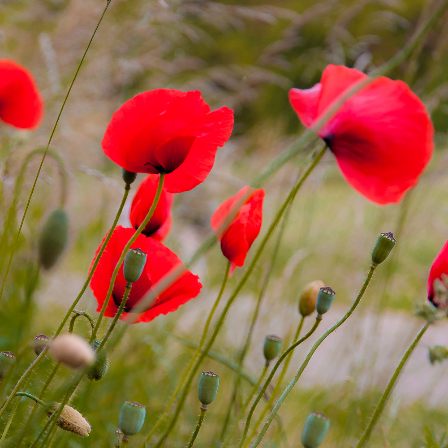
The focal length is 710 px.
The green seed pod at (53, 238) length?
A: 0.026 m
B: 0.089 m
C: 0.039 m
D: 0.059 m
A

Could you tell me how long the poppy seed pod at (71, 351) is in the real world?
0.014 m

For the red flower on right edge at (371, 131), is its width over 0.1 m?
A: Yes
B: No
B

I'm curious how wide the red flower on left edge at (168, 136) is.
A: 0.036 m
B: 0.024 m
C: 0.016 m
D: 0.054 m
D

